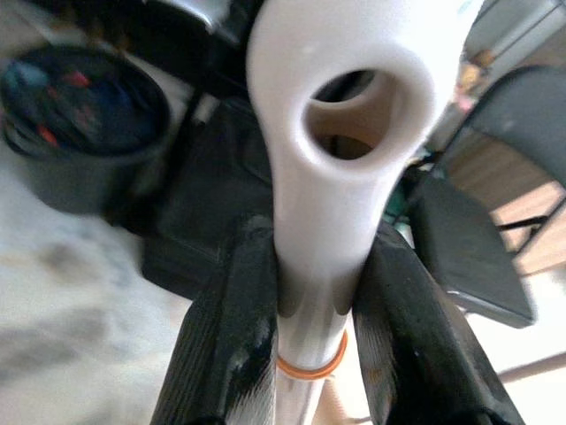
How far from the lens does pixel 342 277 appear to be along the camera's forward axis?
0.248ft

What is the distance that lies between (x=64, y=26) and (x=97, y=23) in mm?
96

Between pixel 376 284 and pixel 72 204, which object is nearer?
pixel 376 284

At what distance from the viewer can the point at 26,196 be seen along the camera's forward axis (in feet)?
2.59

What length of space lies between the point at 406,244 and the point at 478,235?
0.92 metres

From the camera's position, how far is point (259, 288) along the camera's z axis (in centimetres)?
6.9

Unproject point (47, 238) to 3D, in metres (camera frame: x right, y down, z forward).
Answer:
(-0.518, 0.058, 0.769)

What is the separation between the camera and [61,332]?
68.1 cm

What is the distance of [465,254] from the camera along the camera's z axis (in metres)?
0.82

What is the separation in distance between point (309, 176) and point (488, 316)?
0.90m

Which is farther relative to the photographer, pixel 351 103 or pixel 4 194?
pixel 4 194

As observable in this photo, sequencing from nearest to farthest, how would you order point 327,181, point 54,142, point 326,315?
point 327,181
point 326,315
point 54,142

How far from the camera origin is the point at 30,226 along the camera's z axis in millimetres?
766

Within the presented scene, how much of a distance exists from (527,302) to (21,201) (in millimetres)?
1173

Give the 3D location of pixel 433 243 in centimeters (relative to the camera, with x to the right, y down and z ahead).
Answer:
(31.9, 7.1, 78.2)

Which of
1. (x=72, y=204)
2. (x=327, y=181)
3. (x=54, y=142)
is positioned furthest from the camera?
(x=72, y=204)

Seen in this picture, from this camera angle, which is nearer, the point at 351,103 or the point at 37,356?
the point at 351,103

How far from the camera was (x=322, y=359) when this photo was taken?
10.2 centimetres

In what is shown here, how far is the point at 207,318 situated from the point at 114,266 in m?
0.83

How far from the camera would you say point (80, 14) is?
3.096 ft

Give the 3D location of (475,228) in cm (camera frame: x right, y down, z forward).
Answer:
(47.0, 4.3, 89.7)

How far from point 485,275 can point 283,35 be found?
900 millimetres

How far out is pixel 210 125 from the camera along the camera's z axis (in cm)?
83.6
